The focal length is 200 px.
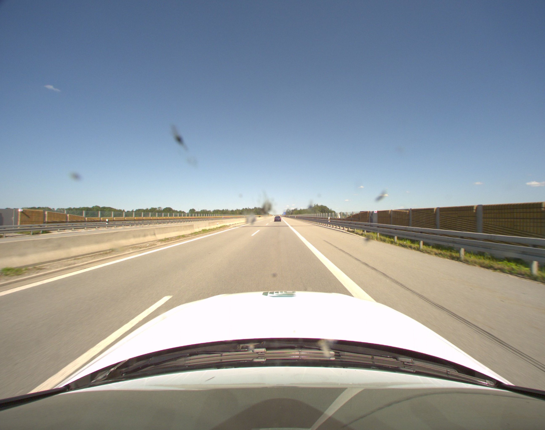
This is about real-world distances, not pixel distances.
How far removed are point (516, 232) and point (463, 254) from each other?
1684mm

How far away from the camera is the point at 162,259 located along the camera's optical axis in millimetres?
7447

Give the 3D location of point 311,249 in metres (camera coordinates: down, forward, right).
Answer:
(1.57, 8.95, 1.54)

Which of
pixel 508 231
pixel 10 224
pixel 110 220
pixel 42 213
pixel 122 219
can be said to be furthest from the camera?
pixel 122 219

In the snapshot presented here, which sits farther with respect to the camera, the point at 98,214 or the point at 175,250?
the point at 98,214

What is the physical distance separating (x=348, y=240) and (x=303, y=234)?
445 centimetres

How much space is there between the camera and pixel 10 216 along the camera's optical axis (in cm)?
1720

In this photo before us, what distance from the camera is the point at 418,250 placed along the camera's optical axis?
8.53 meters

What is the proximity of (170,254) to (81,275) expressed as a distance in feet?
9.54

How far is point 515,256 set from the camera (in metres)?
5.24

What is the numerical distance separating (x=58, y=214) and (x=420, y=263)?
99.3ft

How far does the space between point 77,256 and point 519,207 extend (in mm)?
15172

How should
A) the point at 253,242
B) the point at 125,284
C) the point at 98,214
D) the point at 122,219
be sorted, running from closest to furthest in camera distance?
1. the point at 125,284
2. the point at 253,242
3. the point at 98,214
4. the point at 122,219

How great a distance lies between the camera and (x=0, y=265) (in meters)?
5.51

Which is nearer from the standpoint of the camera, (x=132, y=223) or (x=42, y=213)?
(x=42, y=213)

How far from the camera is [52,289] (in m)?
4.43

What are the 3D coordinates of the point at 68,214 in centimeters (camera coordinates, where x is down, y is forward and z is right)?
(10, 2172, -2216)

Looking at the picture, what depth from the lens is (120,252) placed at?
29.2 ft

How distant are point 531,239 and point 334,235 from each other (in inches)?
402

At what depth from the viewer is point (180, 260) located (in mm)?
7155

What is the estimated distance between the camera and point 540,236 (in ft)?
19.5

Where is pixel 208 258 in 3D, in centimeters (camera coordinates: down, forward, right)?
(161, 735, -246)

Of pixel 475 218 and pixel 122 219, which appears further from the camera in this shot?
pixel 122 219
